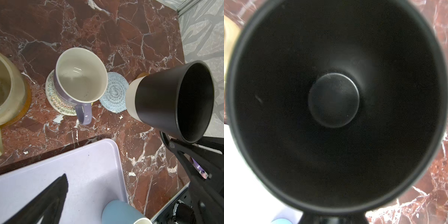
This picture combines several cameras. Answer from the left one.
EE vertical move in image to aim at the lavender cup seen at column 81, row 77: up
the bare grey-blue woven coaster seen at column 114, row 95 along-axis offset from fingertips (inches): 10
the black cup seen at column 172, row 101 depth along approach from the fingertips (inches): 2
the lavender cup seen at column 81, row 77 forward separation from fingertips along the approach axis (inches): 9
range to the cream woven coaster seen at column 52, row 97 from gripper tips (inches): 9
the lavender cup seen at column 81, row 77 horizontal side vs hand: left
